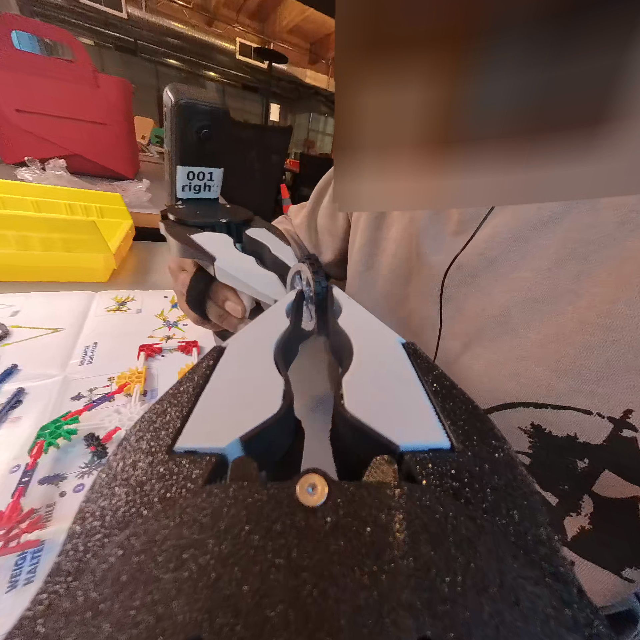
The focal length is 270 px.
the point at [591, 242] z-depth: 17.9 centimeters
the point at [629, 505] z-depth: 15.4 centimeters
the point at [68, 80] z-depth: 69.9 centimeters
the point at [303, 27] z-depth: 471.6 centimeters
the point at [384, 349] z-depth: 9.4 centimeters
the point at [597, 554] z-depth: 16.6 centimeters
